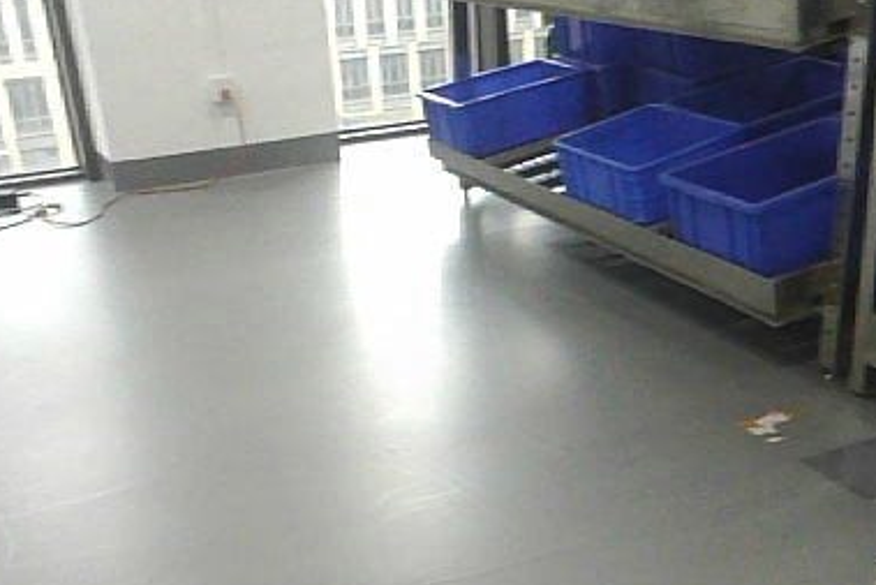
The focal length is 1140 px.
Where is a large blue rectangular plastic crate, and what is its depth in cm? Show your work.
Pixel: (528, 102)
Opposite edges: (431, 128), (590, 84)
Apparent span = √((590 - 431)² + (128 - 84)²) = 165 px
Physical span ≈ 48.7 cm
Distance = focal length × physical span / apparent span = 1140 × 48.7 / 165 = 336.5 cm
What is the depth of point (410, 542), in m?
1.873
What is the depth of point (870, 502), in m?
1.868
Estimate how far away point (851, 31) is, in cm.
204.0
